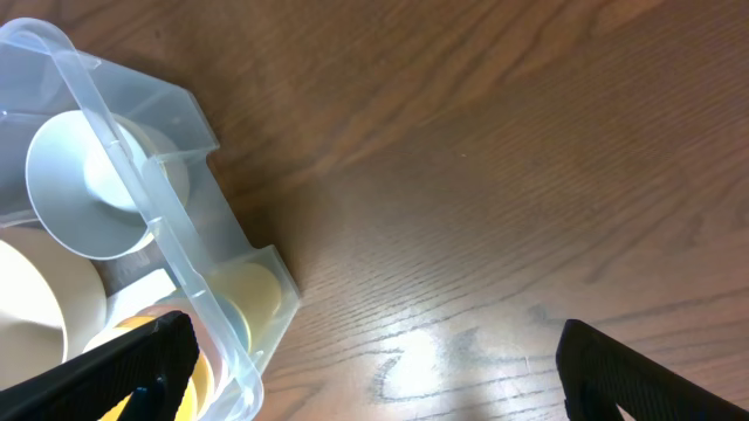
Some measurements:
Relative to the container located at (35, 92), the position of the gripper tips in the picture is lower.
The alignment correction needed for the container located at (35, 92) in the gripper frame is 25 cm left and 3 cm up.
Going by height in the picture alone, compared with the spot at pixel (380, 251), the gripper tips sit lower.
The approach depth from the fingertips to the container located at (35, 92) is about 21 cm.
